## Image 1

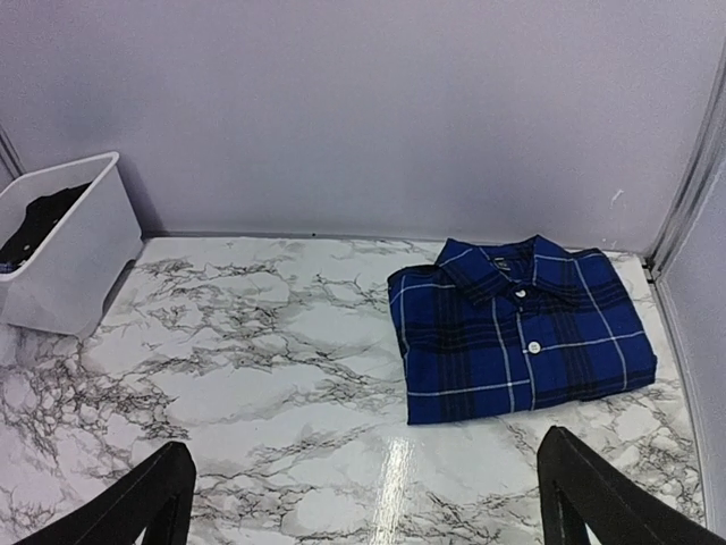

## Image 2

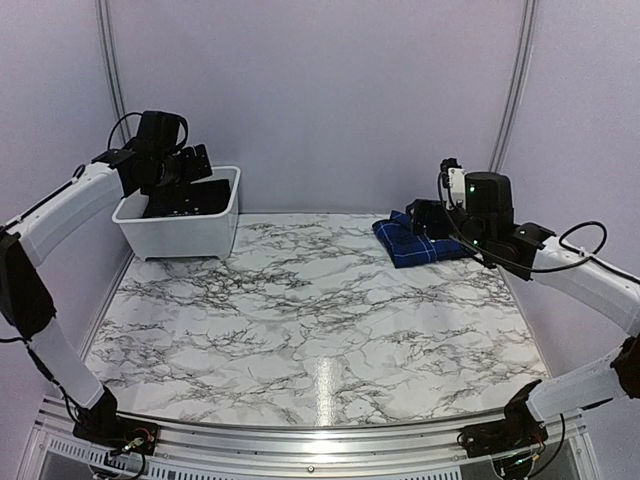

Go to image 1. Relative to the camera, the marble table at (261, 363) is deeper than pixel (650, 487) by seventeen centimetres.
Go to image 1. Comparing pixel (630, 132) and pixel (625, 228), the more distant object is pixel (625, 228).
